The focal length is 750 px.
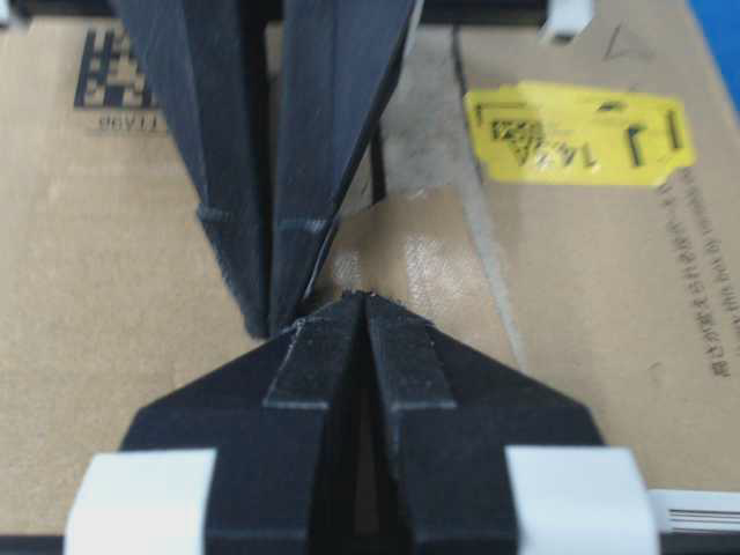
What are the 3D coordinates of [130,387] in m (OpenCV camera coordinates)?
(-0.049, 0.021, 0.158)

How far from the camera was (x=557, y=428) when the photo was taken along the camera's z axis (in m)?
0.091

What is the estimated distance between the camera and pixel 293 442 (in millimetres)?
89

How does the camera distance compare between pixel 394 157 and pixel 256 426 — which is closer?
pixel 256 426

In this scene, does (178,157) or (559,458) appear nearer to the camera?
(559,458)

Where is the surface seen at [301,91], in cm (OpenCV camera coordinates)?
(-1.1, -3.2, 12.4)

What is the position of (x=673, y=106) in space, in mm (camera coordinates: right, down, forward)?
(88, -52, 215)

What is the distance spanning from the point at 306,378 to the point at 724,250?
13.1 cm

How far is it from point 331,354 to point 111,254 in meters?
0.080

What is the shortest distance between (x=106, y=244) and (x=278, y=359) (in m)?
0.078

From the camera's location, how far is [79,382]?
159 mm

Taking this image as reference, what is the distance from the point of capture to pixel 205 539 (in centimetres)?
7.8

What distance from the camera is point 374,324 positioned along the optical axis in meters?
0.137

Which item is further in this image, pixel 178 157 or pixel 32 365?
pixel 178 157

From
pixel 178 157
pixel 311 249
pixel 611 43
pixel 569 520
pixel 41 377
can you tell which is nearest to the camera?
pixel 569 520

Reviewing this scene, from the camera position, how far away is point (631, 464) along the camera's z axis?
0.271 feet

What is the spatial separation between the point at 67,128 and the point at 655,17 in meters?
0.178

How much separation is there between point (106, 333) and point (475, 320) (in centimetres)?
8.1

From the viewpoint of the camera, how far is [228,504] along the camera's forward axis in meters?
0.079

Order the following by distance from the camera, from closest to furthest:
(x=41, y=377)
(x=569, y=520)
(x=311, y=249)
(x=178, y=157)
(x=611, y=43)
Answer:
(x=569, y=520) < (x=311, y=249) < (x=41, y=377) < (x=178, y=157) < (x=611, y=43)

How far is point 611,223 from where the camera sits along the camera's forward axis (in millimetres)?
190

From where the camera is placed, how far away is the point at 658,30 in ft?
0.761
